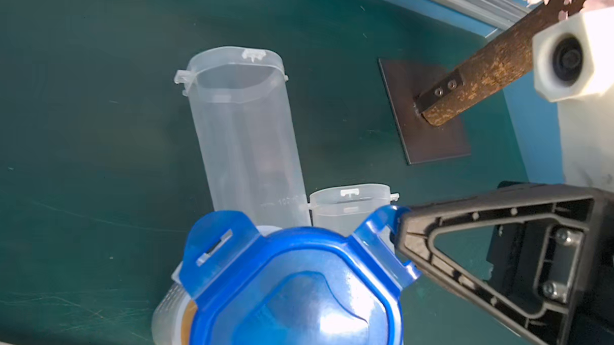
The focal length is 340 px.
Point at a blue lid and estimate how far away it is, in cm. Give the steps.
Pixel: (294, 293)
Endpoints: (192, 331), (402, 324)
Apparent span = √((402 − 192)² + (331 − 324)²) = 210 px
True span ≈ 7.7 cm
Distance = focal length × true span ÷ apparent span = 340 × 7.7 ÷ 210 = 12.5 cm
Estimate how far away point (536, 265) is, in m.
0.153
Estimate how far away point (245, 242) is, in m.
0.127
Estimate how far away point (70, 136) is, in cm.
24.3
